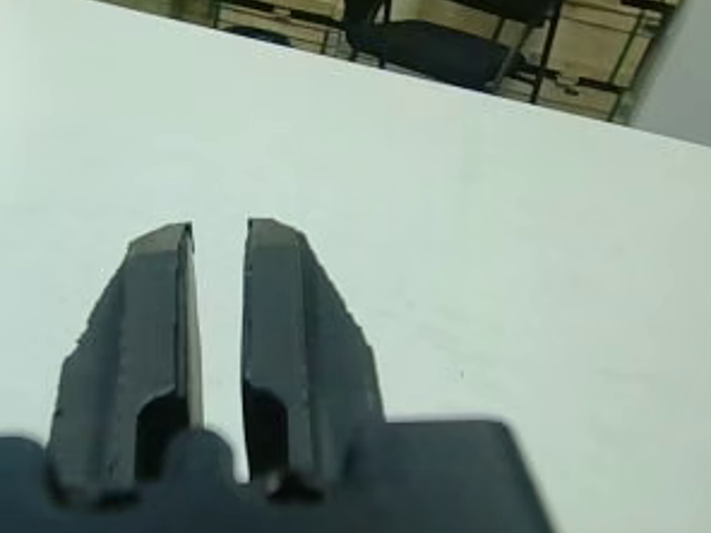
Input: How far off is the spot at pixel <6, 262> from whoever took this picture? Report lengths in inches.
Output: Maybe 10.8 inches.
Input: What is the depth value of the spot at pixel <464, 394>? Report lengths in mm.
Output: Approximately 281 millimeters.
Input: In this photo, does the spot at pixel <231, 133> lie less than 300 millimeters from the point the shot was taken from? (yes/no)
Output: no
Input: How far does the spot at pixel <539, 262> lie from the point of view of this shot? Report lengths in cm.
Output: 39.3 centimeters or so.
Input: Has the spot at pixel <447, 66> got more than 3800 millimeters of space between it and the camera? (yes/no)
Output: no
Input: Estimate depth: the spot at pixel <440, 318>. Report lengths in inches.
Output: That's 12.7 inches.
